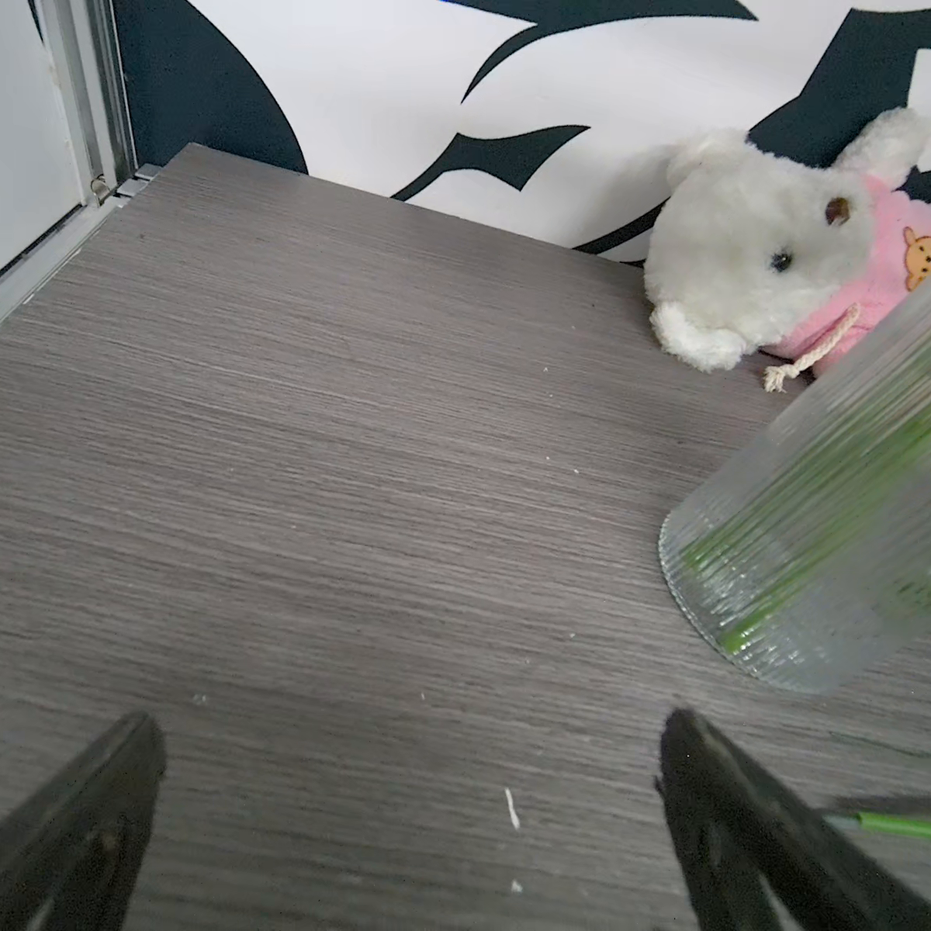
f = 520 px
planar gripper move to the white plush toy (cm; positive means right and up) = (23.0, 4.8)
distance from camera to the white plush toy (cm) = 30.4
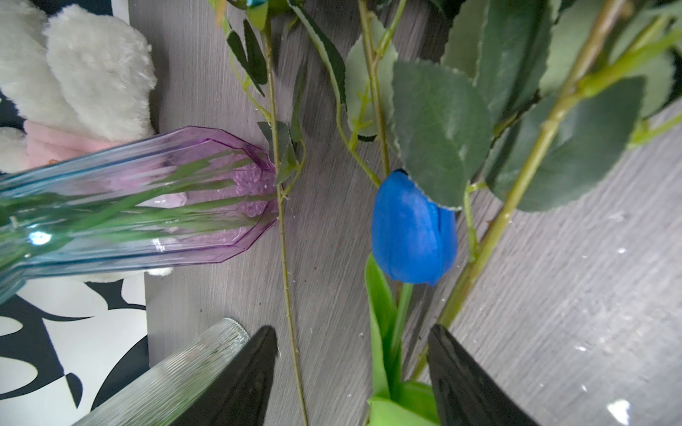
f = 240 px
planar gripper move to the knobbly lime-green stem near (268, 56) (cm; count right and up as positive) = (-5.5, 10.0)
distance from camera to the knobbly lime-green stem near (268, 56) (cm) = 16.6
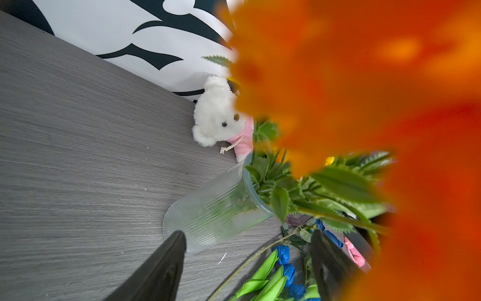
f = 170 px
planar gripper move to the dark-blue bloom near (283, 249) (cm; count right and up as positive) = (8.5, -27.5)
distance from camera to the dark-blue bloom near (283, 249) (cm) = 37.5
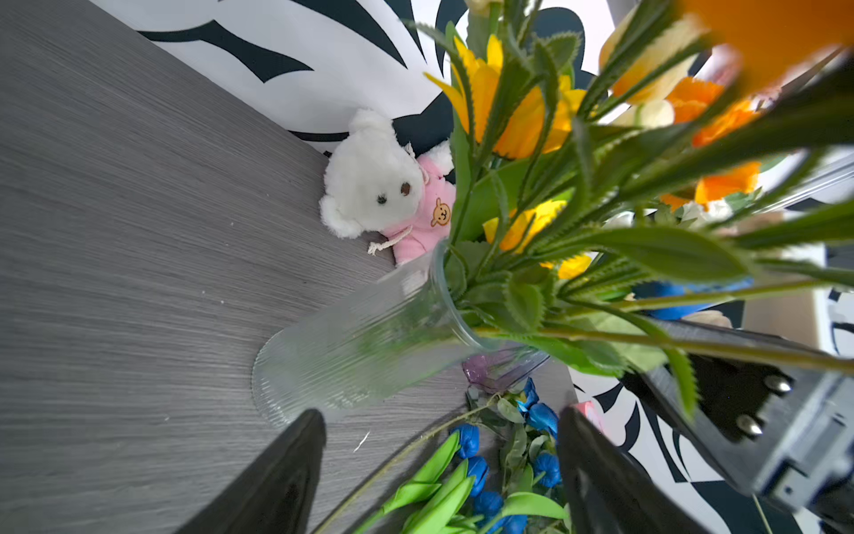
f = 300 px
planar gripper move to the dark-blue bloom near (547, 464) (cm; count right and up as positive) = (15.7, -34.2)
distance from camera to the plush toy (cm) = 35.6
